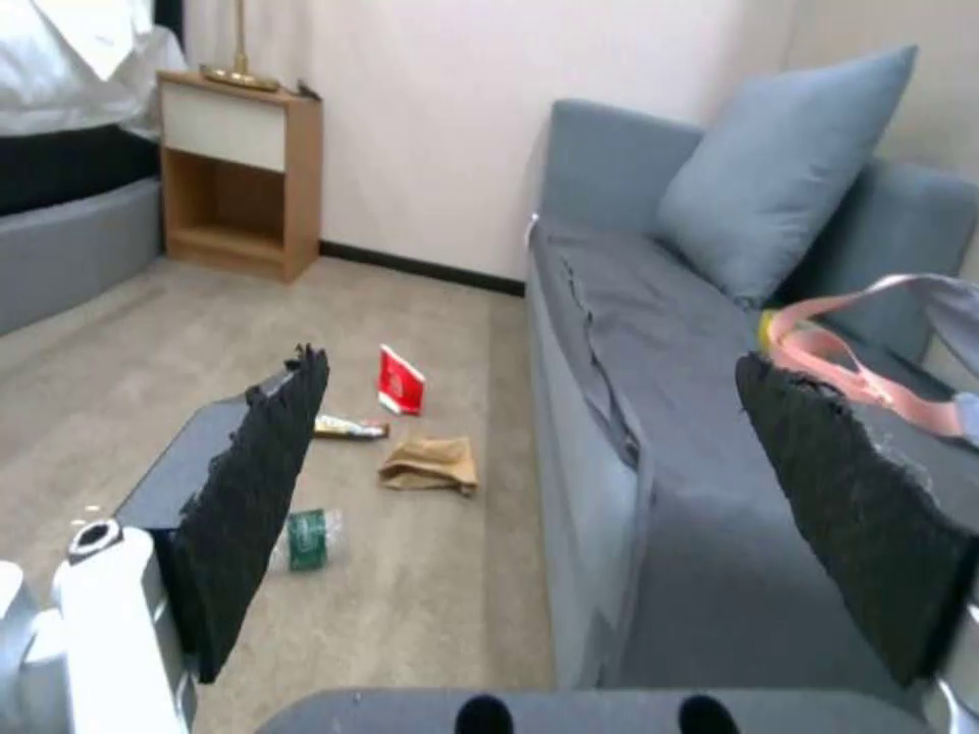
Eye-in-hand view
A gripper closing on the green label at (307, 526) needs an opening of about 5 cm.
The direct distance between the bag at (801, 348) and the green label at (307, 526) works out to 85 cm.
Measured from the camera, the farther of the green label at (307, 526) and the bag at (801, 348) is the bag.
